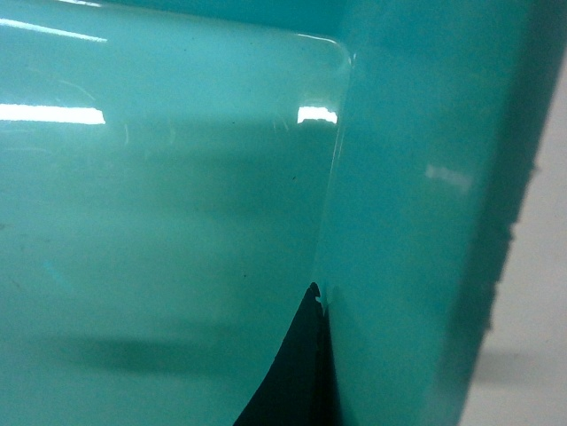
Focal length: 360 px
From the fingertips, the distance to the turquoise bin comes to 6.4cm.
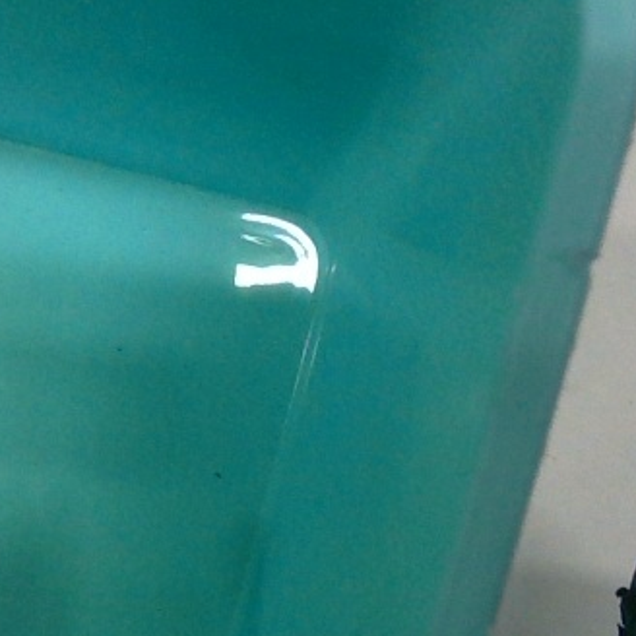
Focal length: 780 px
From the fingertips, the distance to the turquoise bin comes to 6.9cm.
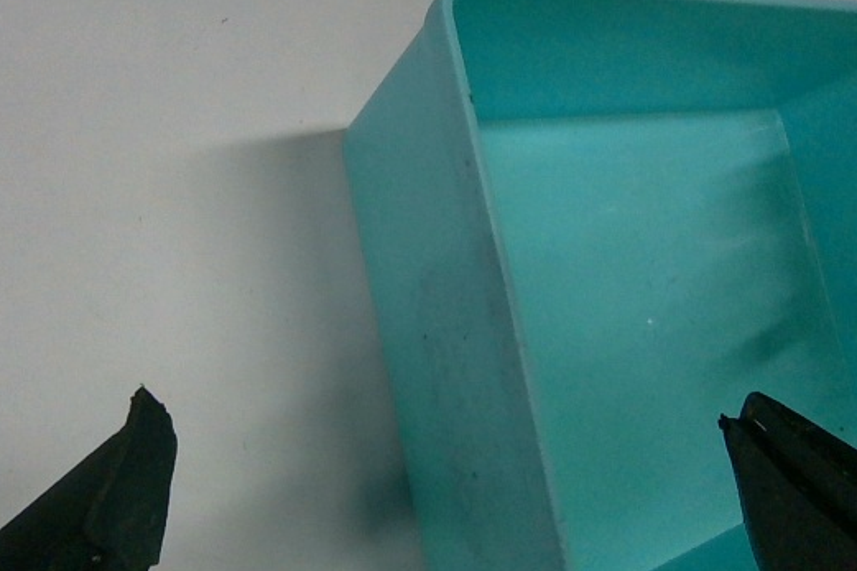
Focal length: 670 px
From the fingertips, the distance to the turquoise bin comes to 26.5cm.
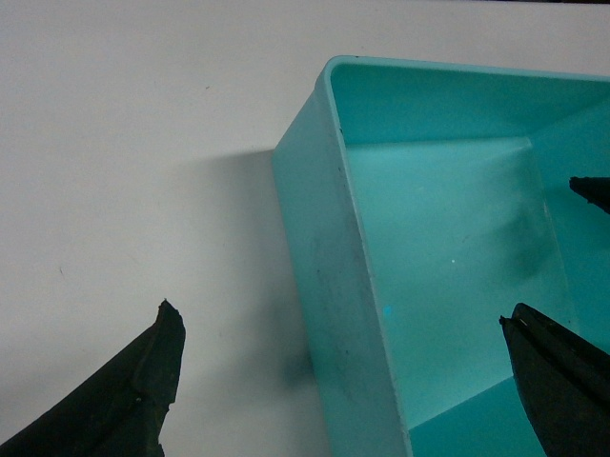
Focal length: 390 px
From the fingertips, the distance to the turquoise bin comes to 24.7cm.
